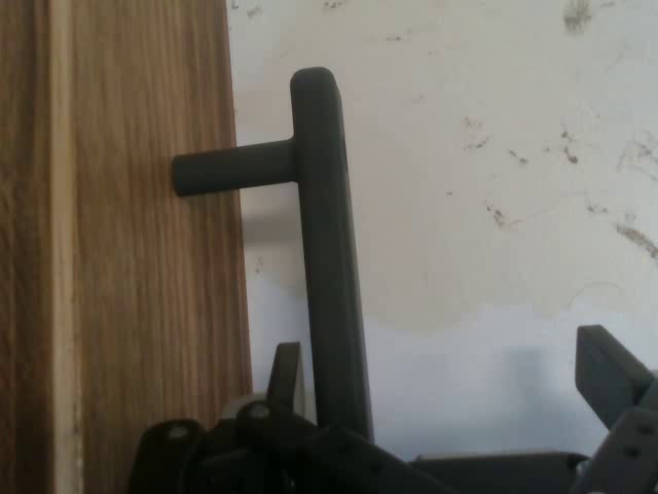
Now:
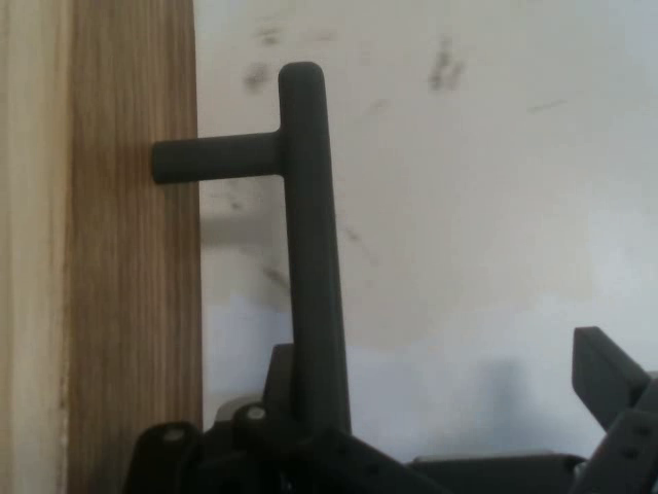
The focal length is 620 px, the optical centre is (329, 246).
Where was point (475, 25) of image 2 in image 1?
out of view
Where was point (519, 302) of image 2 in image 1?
out of view
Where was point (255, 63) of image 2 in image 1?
out of view
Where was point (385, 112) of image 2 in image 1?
out of view
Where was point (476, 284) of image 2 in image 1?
out of view
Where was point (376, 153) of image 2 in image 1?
out of view
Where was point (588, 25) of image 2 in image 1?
out of view
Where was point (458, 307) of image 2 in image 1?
out of view
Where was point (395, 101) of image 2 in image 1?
out of view
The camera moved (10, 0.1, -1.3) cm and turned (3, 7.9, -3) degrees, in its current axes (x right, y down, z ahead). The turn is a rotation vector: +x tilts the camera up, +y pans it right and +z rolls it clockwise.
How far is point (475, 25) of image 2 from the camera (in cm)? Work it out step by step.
Same point in image 1: out of view, so can't triangulate
Depth by eye ≈ 27.0 cm
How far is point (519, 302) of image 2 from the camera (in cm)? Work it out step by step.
Same point in image 1: out of view, so can't triangulate
Depth by eye ≈ 24.5 cm
